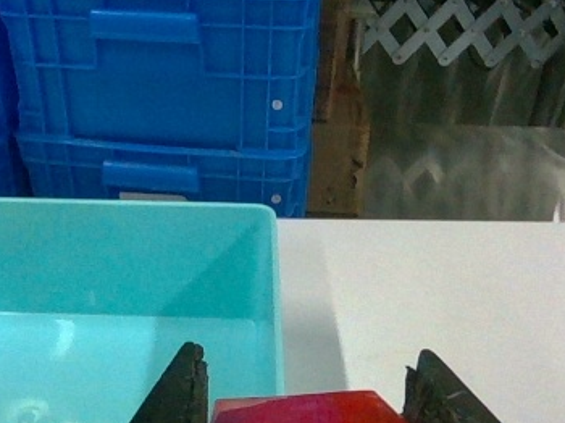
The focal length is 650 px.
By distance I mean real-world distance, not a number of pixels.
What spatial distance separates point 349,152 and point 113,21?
0.598 meters

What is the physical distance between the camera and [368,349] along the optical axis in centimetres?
48.7

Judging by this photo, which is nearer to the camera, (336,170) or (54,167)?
(54,167)

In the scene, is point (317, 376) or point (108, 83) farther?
point (108, 83)

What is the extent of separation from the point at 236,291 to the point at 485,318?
0.673 ft

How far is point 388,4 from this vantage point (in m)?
1.533

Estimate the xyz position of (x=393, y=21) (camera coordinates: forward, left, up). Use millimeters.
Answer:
(1532, -253, 440)

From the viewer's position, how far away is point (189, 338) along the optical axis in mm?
477

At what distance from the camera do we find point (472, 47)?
1600 millimetres

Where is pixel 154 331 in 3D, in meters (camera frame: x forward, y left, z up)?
(0.482, 0.097, -0.091)

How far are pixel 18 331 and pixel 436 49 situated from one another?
1.315 metres

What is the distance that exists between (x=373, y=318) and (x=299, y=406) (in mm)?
434

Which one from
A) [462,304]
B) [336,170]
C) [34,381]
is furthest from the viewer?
[336,170]

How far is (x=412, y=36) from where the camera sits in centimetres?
155.1

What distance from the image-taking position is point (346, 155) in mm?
1132

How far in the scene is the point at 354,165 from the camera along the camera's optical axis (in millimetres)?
1142

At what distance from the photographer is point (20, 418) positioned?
15.85 inches

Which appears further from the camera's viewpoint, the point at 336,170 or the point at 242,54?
the point at 336,170

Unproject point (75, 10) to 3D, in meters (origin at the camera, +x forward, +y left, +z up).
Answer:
(0.613, 0.199, 0.193)

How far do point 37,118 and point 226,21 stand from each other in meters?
0.229

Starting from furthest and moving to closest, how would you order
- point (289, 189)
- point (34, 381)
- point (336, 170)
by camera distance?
point (336, 170), point (289, 189), point (34, 381)

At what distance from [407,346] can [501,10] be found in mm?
1260

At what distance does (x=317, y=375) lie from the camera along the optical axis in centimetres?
45.9
